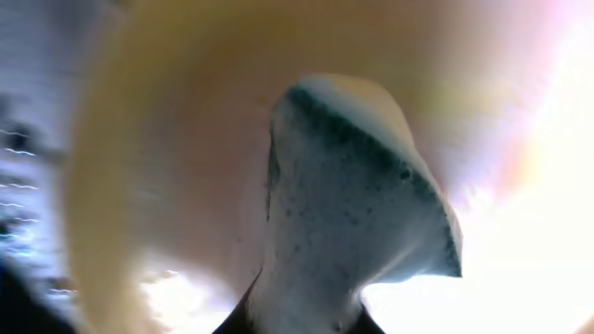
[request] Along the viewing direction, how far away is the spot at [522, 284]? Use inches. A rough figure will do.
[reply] 5 in
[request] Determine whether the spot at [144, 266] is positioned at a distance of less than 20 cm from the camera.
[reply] yes
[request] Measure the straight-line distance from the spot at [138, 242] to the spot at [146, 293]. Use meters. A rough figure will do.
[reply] 0.02 m
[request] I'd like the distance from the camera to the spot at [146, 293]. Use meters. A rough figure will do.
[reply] 0.11 m
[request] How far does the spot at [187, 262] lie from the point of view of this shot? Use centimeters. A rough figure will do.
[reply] 11 cm
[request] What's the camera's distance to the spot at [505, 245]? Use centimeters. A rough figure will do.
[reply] 11 cm
